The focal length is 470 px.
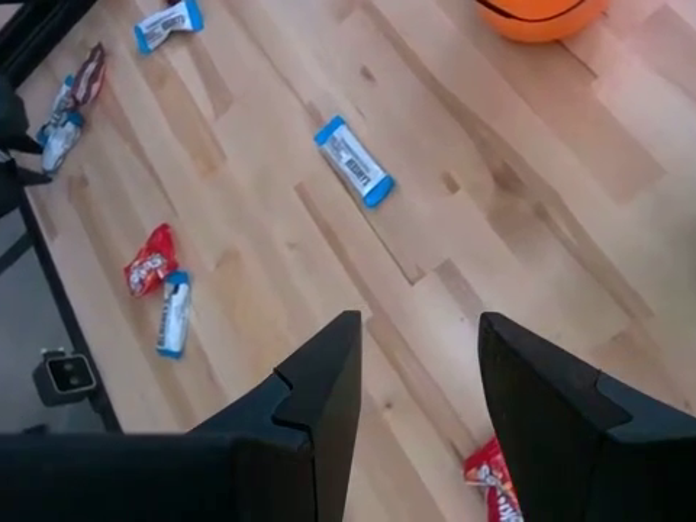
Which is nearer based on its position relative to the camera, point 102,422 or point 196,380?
point 196,380

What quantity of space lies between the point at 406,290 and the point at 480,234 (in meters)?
0.08

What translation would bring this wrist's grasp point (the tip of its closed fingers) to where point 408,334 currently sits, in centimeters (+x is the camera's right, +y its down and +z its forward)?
(3.4, 4.7, 31.0)

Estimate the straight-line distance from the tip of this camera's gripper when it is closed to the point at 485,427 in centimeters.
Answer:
31.2

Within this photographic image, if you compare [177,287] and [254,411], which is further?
[177,287]

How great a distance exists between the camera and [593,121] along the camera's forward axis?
37.1 centimetres

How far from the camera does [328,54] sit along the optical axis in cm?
48.6

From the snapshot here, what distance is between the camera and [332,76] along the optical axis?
482 millimetres

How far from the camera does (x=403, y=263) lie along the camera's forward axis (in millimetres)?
427

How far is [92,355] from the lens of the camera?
1.888 feet

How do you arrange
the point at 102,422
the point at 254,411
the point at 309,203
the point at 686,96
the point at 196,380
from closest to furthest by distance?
the point at 254,411 < the point at 686,96 < the point at 309,203 < the point at 196,380 < the point at 102,422

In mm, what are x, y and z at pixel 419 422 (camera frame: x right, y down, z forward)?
(62, 139, 405)

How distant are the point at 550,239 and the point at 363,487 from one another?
27.0 cm

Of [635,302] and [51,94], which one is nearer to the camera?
[635,302]

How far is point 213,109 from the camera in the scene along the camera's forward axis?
21.34 inches

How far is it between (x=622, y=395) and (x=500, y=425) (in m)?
0.03

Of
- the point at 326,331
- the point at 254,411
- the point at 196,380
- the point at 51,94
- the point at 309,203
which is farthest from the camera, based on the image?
the point at 51,94

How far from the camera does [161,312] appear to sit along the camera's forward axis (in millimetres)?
538

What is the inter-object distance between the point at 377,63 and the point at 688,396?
391 mm

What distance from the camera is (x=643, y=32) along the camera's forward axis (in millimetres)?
362

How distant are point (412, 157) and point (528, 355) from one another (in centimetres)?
37.5

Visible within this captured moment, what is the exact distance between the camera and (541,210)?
381 millimetres

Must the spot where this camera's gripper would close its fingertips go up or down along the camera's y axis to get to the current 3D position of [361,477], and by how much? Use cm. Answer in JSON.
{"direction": "down", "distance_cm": 17.5}

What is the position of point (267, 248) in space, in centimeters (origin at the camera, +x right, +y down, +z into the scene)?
(-8.1, -1.3, 49.0)

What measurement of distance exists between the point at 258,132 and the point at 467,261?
0.26m

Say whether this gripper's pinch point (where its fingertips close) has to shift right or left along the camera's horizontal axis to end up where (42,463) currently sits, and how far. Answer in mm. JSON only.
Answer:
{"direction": "left", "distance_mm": 42}

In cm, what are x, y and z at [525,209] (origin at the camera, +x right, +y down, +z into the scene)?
(15.0, -4.3, 38.7)
